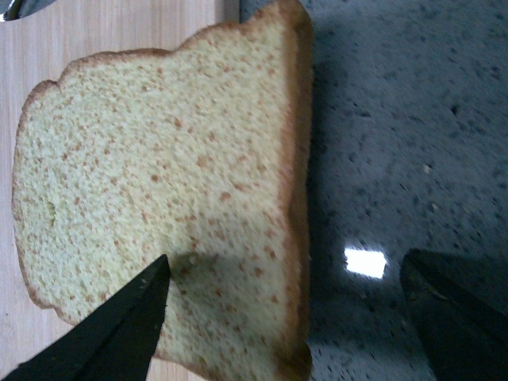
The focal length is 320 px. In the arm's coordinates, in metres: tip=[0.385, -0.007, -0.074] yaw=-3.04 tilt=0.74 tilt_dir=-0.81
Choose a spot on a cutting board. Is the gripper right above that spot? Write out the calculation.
Cutting board: pixel (71, 29)
Where the gripper would land: (279, 265)
Gap right in the picture ≈ -0.106 m
Gap up in the picture ≈ 0.102 m
Picture right, in the arm's axes = (cos(yaw), sin(yaw)) = (cos(-3.04), sin(-3.04)) = (-0.995, -0.101)
Picture up, in the arm's axes = (-sin(yaw), cos(yaw)) = (0.101, -0.995)
Move = gap right · picture right + gap up · picture up = -0.106 · (-0.995, -0.101) + 0.102 · (0.101, -0.995) = (0.116, -0.091) m
Goal = tip + move = (0.385, -0.007) + (0.116, -0.091) = (0.501, -0.098) m
Length of the move = √(0.116² + (-0.091)²) = 0.147 m
Lined up (within 0.02 m)? 0.147 ≥ 0.02, so no
